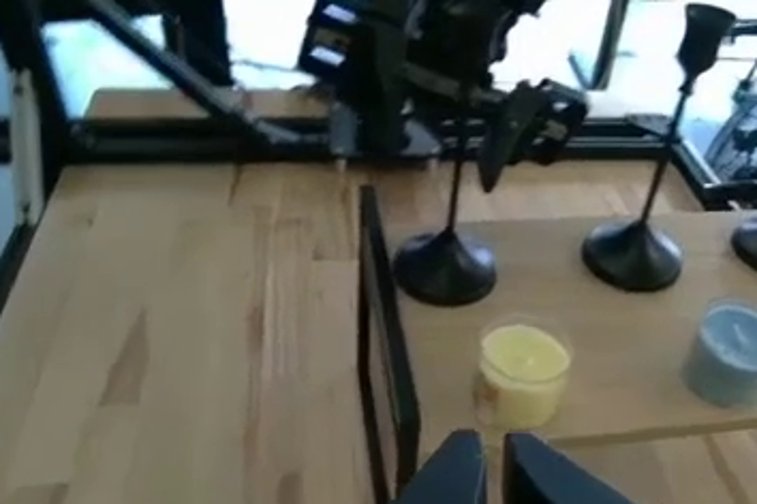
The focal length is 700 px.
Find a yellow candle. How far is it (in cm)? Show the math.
Position in the image: (524, 355)
Edge pixels: (480, 372), (565, 381)
Apparent size = √((565 − 480)² + (381 − 372)²) = 85 px
True size ≈ 4.4 cm
Depth = focal length × true size / apparent size = 700 × 4.4 / 85 = 36.2 cm
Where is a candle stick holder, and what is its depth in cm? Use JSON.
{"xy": [629, 253], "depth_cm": 46.5}
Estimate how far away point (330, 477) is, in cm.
51.3
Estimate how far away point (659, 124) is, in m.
0.900
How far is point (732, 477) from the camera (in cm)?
54.2
